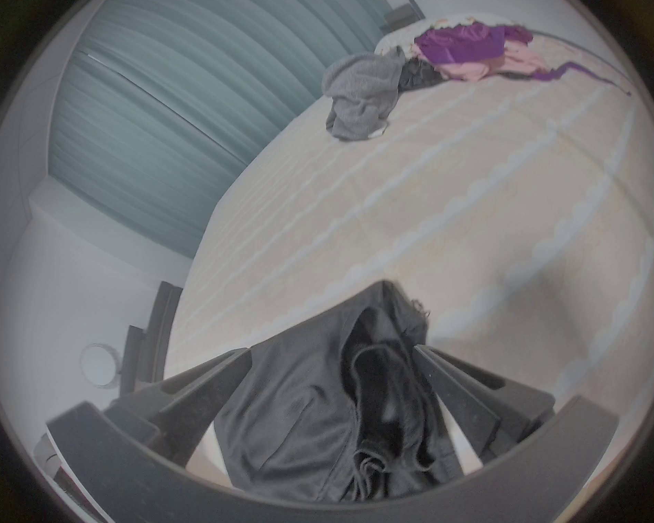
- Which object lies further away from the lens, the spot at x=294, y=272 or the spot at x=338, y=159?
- the spot at x=338, y=159
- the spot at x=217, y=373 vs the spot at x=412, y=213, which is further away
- the spot at x=412, y=213
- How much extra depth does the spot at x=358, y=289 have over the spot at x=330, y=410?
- 48 millimeters
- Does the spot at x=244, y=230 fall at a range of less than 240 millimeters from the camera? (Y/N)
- N
